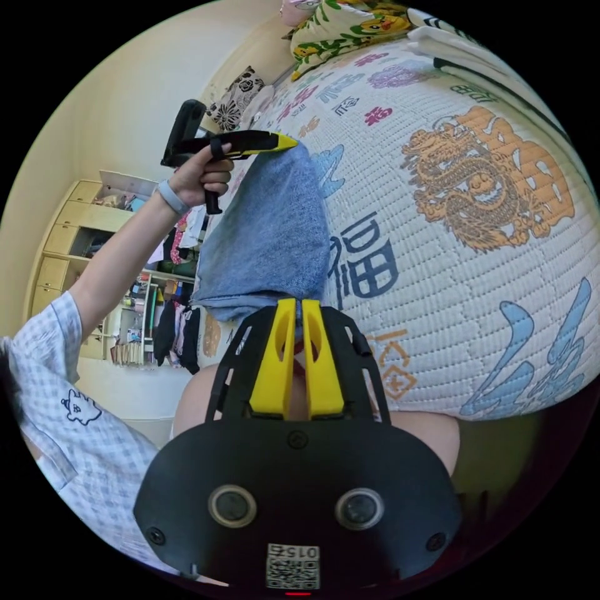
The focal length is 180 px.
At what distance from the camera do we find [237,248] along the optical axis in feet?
0.971

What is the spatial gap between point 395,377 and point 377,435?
0.079 m

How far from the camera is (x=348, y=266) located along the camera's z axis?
15.3 cm

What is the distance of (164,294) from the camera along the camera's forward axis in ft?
5.953

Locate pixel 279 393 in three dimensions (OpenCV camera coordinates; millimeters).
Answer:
(-8, 35, 63)

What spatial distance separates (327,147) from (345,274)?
0.671 ft

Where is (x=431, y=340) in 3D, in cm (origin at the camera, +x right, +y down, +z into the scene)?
(8.6, 2.4, 9.5)

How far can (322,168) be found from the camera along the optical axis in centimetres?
19.5

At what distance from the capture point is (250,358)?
7.6 cm

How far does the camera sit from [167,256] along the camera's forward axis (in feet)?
4.345

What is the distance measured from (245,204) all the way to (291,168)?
0.377ft

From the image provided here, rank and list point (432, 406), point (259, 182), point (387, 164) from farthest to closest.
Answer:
point (259, 182) > point (387, 164) > point (432, 406)

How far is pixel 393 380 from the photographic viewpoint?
10.9 centimetres

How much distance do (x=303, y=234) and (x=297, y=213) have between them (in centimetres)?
3.2

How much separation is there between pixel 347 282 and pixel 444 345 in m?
0.092

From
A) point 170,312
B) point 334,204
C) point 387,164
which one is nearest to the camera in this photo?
point 387,164

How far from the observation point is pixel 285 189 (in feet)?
0.702

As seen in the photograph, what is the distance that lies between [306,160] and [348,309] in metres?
0.221

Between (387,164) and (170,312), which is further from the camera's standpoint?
(170,312)

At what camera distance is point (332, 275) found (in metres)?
0.165

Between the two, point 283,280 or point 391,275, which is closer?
point 391,275

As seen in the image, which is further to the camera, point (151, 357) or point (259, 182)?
point (151, 357)

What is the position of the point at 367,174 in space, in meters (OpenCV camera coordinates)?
(0.068, -0.132, 0.144)
